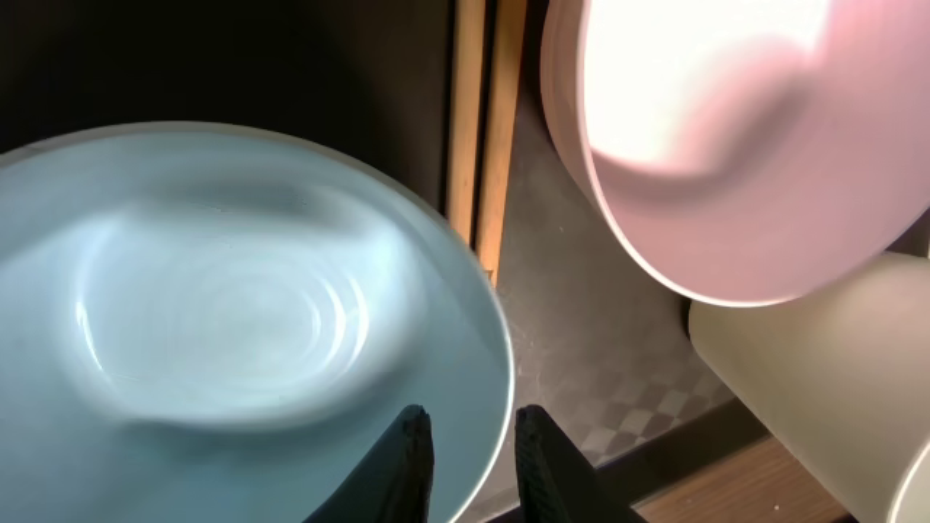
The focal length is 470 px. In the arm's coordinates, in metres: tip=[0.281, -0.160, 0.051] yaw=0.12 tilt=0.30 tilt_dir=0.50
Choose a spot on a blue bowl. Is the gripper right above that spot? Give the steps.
Blue bowl: pixel (247, 298)
Going straight down, the gripper lands at: (423, 329)
Error right in the image ≈ -0.047 m
Error up in the image ≈ 0.011 m
Image right, in the arm's axes = (cos(yaw), sin(yaw)) = (cos(0.12), sin(0.12)) = (0.993, 0.120)
Image up, in the arm's axes = (-sin(yaw), cos(yaw)) = (-0.120, 0.993)
Move = error right × image right + error up × image up = -0.047 × (0.993, 0.120) + 0.011 × (-0.120, 0.993) = (-0.048, 0.005) m
Target = tip + move = (0.281, -0.160) + (-0.048, 0.005) = (0.233, -0.155) m
Distance to move = √((-0.048)² + 0.005²) = 0.048 m
Lined up (within 0.02 m)? 0.048 ≥ 0.02, so no
